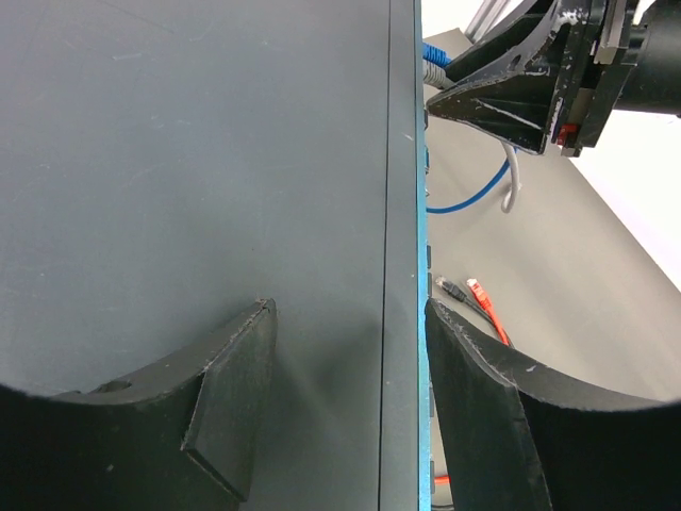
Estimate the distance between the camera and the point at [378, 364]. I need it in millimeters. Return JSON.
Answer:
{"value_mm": 160}
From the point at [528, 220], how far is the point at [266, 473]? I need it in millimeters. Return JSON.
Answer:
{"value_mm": 586}
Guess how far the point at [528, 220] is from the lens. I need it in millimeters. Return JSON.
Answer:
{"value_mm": 622}
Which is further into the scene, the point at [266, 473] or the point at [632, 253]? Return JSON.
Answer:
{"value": "point at [632, 253]"}
